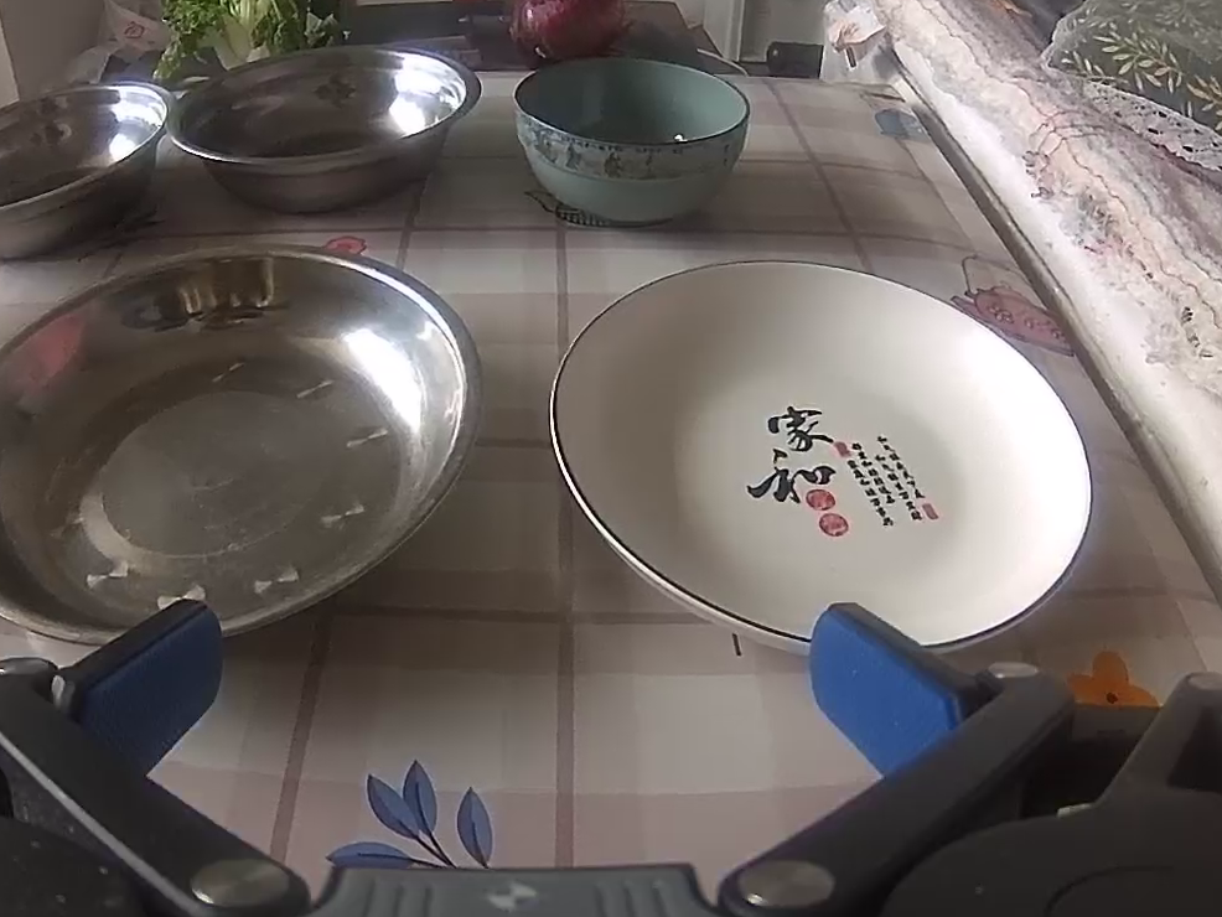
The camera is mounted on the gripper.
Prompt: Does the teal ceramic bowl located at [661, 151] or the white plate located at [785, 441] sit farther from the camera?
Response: teal ceramic bowl

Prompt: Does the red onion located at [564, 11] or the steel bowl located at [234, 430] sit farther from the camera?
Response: red onion

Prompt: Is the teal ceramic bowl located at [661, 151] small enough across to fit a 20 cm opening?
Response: yep

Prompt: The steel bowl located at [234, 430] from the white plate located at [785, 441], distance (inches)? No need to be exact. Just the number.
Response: 8

